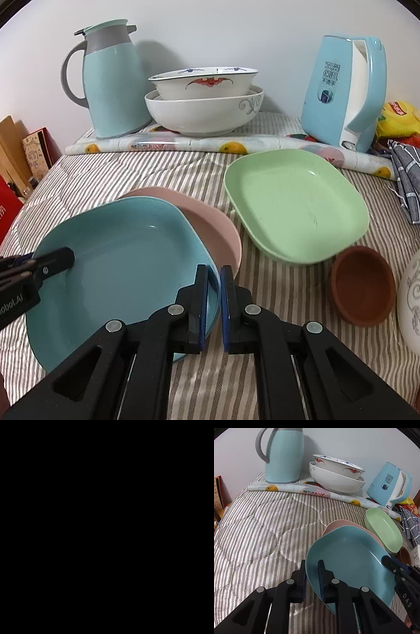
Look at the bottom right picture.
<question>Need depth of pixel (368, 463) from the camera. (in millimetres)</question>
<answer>328</answer>
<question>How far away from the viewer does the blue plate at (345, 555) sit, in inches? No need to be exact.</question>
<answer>6</answer>
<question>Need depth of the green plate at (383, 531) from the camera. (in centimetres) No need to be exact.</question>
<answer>25</answer>
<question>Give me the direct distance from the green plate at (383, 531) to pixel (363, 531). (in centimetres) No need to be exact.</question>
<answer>15</answer>
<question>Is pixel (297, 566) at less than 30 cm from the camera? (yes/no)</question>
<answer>yes</answer>
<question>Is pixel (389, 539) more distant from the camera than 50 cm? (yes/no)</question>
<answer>no</answer>
